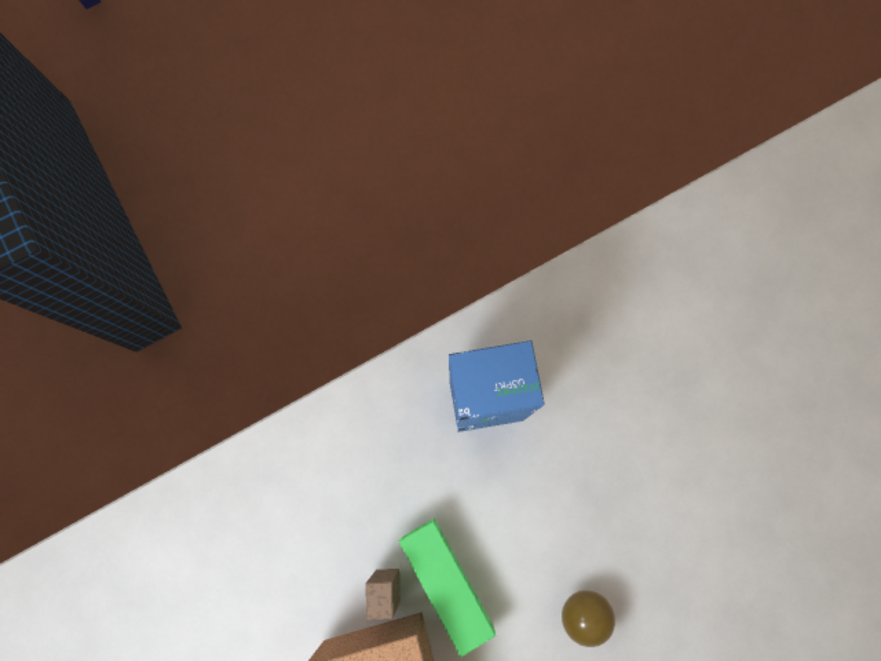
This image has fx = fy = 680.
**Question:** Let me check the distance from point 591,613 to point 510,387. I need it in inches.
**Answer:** 7

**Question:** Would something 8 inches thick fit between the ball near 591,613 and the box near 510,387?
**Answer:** no

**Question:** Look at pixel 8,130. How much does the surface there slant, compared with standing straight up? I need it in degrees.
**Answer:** 0

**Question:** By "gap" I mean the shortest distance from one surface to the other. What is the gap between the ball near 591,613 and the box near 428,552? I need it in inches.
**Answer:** 2

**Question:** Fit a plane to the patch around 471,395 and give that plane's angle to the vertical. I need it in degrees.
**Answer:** 90

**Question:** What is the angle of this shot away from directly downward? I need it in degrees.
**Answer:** 12

